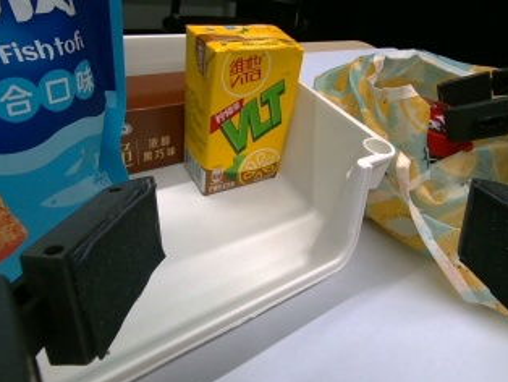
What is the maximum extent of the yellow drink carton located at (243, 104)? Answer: Approx. 4.3 inches.
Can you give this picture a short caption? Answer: Packaged snacks and drink in a white bin
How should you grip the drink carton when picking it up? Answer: Gently by its sides, without squeezing hard
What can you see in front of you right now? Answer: A white plastic bin holds a blue snack packet, a brown box and a yellow drink carton, with a patterned bag beside it on a white surface and black gripper fingers in the foreground.
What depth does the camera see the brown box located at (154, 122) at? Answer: Approx. 9.6 inches.
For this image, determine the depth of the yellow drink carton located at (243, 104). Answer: Approx. 8.9 inches.
